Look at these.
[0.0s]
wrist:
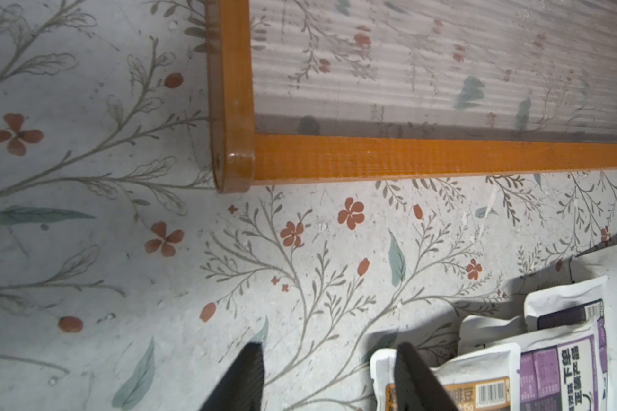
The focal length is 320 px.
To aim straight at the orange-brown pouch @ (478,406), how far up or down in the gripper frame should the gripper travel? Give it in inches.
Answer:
3.9 in down
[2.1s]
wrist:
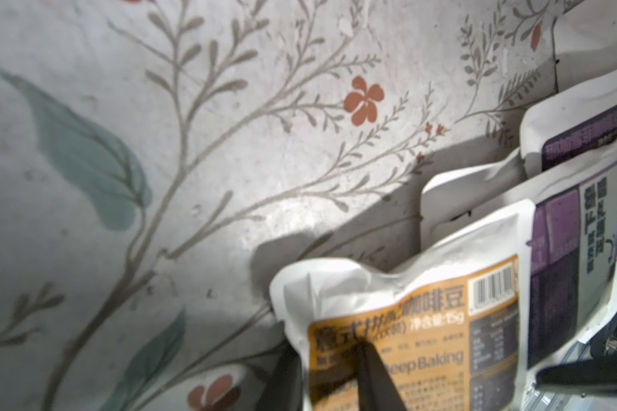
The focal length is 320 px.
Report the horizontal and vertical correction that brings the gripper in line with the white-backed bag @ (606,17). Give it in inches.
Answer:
5.4 in right, then 3.3 in up
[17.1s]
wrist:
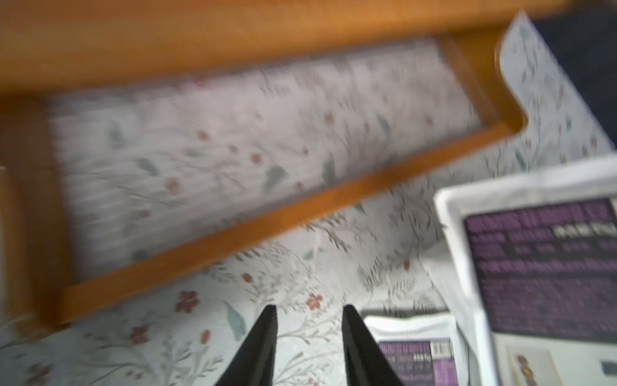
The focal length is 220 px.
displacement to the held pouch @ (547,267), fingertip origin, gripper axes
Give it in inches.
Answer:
4.5 in right, then 0.5 in up, then 0.5 in forward
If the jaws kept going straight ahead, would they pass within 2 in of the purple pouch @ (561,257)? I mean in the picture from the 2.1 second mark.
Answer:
no
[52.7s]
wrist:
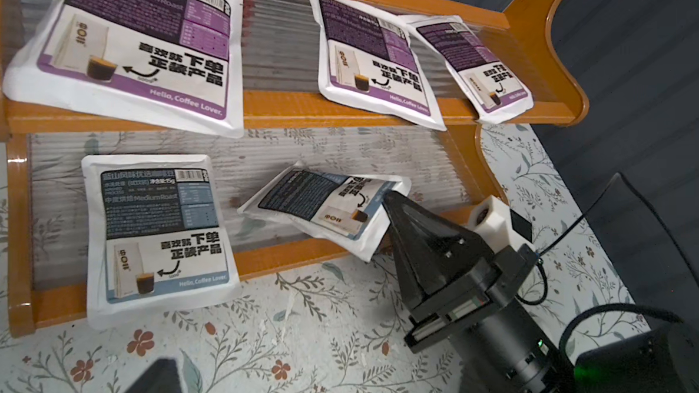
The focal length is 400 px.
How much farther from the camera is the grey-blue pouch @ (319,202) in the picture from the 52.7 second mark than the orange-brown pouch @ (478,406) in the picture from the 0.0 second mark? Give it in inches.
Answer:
5.6 in
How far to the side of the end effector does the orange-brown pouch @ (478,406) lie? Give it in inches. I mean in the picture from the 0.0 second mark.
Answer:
3.3 in right
